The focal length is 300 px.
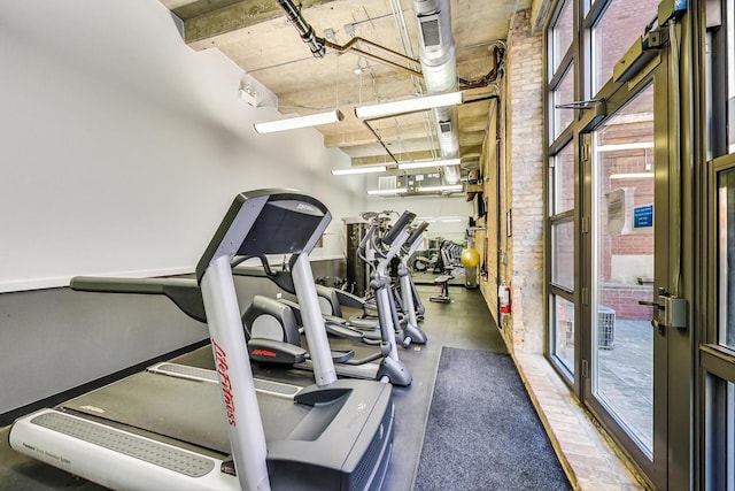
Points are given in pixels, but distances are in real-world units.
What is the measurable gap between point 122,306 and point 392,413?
9.97 ft

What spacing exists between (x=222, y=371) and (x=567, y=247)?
121 inches

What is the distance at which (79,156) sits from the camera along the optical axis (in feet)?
9.24

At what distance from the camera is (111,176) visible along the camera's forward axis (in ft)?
10.1

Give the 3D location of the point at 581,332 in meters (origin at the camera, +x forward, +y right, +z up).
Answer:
(2.39, 1.73, -0.71)

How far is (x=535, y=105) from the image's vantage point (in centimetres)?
341

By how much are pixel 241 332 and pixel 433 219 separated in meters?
11.3

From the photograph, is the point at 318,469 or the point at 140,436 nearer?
the point at 318,469

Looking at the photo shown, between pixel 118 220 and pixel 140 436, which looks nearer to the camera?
pixel 140 436

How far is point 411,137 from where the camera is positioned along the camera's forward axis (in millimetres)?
7523

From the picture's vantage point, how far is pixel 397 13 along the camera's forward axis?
321cm

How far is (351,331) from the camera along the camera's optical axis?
155 inches

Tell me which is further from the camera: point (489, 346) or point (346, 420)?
point (489, 346)

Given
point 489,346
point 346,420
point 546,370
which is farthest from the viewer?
point 489,346

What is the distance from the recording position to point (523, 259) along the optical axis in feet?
11.4

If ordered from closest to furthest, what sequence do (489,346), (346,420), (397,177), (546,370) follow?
(346,420) → (546,370) → (489,346) → (397,177)

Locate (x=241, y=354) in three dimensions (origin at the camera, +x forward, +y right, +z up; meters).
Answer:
(1.31, -0.56, -0.48)

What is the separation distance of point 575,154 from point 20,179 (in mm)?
4572

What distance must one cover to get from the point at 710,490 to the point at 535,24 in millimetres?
4014

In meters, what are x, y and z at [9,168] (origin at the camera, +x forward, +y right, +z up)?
(2.37, -2.87, 0.62)

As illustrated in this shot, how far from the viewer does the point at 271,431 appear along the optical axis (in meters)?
1.83

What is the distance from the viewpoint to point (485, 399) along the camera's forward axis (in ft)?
8.65

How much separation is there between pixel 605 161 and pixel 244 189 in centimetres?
485
